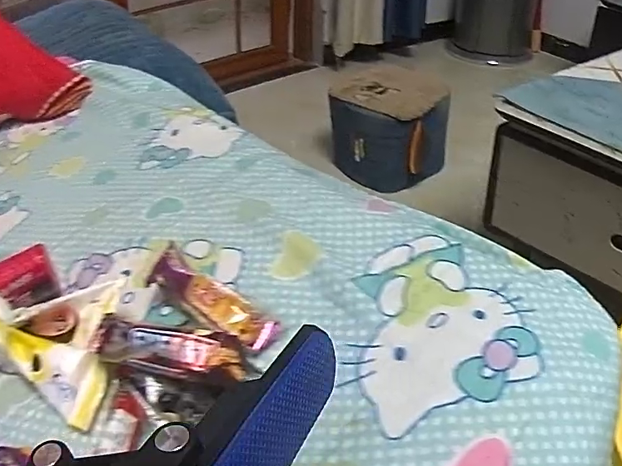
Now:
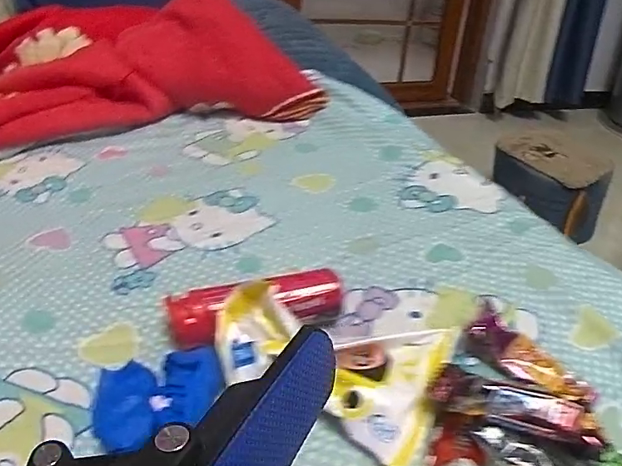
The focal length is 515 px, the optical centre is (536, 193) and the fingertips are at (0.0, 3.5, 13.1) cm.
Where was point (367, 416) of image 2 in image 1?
[50, 377]
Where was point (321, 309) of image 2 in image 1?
[34, 284]
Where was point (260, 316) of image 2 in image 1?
out of view
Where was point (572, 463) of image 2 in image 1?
[212, 405]
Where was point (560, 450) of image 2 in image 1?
[204, 392]
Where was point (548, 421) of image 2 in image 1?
[175, 360]
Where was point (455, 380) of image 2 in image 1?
[107, 329]
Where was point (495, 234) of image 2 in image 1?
[220, 176]
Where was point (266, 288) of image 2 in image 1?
out of view
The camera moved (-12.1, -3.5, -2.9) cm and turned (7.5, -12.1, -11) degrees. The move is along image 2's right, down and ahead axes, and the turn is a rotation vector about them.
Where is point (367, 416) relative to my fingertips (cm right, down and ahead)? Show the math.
In image 1: (50, 377)
Lens distortion: too large to triangulate
Depth by eye ≈ 19.9 cm
Right of the camera ≈ -7.3 cm
Down from the camera ≈ 9.6 cm
From the fingertips = (right, down, depth) − fingertips = (-7.3, 9.6, 19.9) − (0.0, 3.5, 13.1) = (-7.3, 6.1, 6.8) cm
Between the fingers? no
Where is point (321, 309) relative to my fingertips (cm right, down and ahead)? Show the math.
In image 1: (34, 284)
Lens distortion: too large to triangulate
Depth by eye ≈ 24.5 cm
Right of the camera ≈ -11.1 cm
Down from the camera ≈ 6.0 cm
From the fingertips = (right, down, depth) − fingertips = (-11.1, 6.0, 24.5) − (0.0, 3.5, 13.1) = (-11.1, 2.5, 11.4) cm
Between the fingers? no
